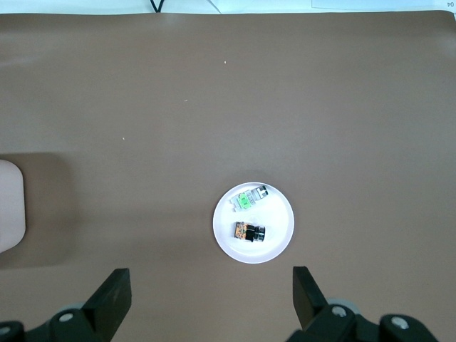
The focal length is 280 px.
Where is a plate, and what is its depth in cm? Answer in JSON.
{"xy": [278, 228], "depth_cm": 63.9}
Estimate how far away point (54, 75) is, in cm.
62.9
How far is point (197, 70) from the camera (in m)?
0.642
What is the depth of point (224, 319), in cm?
63.6
